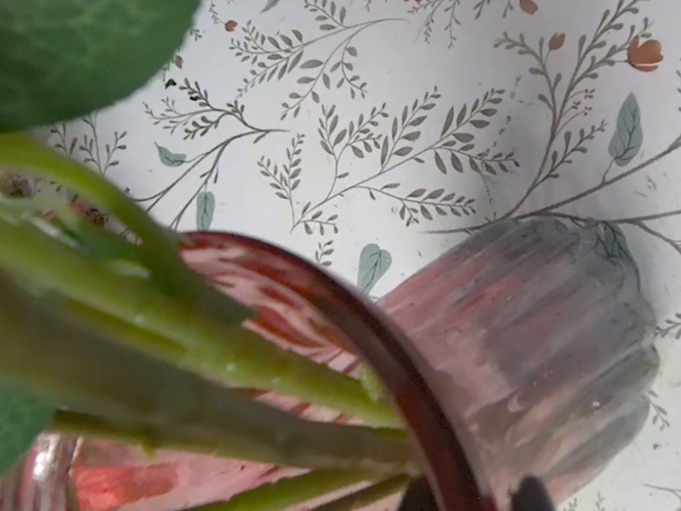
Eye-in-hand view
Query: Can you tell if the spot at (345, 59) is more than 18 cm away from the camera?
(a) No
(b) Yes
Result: b
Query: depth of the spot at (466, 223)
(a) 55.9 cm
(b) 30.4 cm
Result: b
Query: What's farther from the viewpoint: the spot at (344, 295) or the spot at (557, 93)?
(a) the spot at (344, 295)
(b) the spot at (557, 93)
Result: b
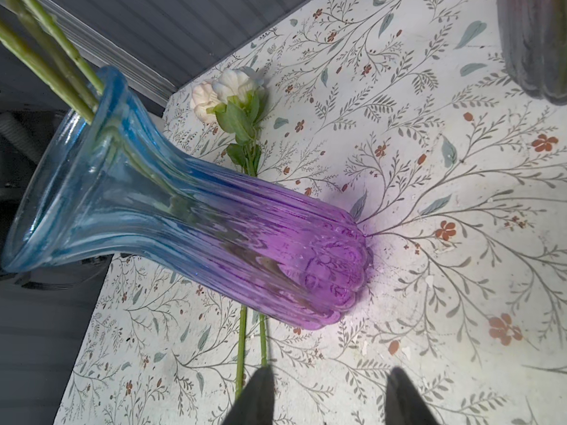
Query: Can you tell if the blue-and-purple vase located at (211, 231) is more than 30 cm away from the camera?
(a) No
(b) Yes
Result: a
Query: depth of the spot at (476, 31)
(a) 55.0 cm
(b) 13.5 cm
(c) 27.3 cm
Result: c
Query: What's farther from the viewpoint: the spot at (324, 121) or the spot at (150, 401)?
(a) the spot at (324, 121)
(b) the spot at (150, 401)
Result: b
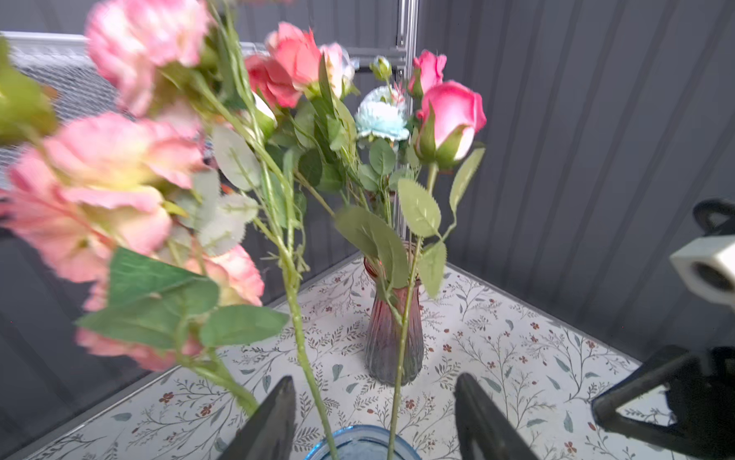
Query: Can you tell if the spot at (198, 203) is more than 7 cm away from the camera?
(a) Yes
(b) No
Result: a
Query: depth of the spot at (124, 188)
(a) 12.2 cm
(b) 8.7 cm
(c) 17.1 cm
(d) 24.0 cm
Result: a
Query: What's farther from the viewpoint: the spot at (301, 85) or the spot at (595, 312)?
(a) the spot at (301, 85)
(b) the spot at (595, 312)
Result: b
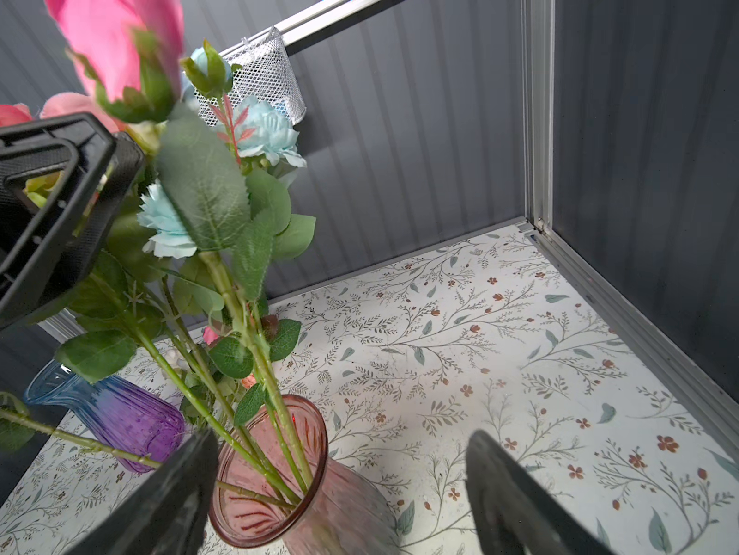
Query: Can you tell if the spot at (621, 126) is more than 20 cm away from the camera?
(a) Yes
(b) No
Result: a
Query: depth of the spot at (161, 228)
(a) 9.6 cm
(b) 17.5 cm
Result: b
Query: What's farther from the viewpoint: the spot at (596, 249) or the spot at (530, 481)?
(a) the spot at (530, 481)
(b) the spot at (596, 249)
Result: b
